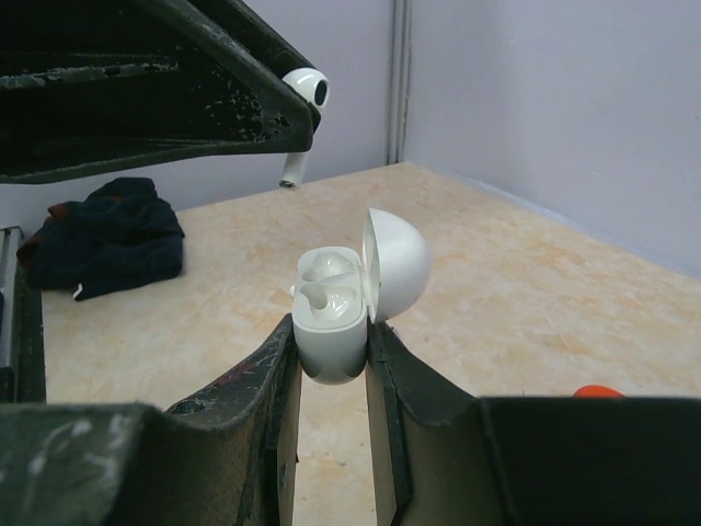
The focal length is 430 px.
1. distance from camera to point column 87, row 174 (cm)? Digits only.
10.9
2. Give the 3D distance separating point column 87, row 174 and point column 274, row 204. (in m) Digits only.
0.650
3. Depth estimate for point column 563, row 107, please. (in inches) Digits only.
25.3
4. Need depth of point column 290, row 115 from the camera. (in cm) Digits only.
10.7
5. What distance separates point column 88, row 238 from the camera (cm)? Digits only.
53.1
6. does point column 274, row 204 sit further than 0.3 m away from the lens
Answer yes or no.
yes
